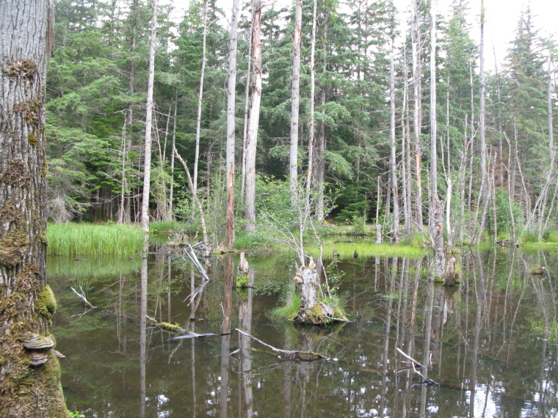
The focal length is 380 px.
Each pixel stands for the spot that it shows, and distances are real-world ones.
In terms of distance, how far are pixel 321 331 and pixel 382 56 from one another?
27812mm

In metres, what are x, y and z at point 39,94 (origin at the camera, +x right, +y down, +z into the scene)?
(-1.83, -0.88, 2.90)

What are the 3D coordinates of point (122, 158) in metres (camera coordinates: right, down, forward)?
(-8.46, -2.73, 20.64)

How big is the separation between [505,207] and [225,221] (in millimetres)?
18161

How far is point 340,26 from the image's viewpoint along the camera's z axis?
23875 mm

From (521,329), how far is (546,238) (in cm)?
2021

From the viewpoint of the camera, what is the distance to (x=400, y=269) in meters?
12.0

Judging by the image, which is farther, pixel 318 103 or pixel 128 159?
pixel 318 103

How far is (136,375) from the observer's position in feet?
13.3

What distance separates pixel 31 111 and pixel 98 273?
7.84 meters

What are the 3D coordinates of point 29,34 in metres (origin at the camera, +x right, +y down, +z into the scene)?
(-1.88, -1.31, 2.87)

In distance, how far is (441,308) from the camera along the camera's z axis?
24.2 feet

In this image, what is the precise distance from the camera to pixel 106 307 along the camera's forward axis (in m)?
6.72

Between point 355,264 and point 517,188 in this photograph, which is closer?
point 355,264

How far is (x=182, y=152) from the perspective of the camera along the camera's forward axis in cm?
3022

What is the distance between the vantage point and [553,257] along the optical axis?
16500 millimetres

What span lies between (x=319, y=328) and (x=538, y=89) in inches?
1534

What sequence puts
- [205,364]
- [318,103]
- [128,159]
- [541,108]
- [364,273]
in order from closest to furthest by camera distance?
[205,364] < [364,273] < [128,159] < [318,103] < [541,108]

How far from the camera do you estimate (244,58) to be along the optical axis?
93.6ft

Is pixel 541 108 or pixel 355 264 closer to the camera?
pixel 355 264

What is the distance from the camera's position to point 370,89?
2542 centimetres

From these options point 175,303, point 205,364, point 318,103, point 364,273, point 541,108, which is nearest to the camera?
point 205,364

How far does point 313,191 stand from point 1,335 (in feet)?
22.7
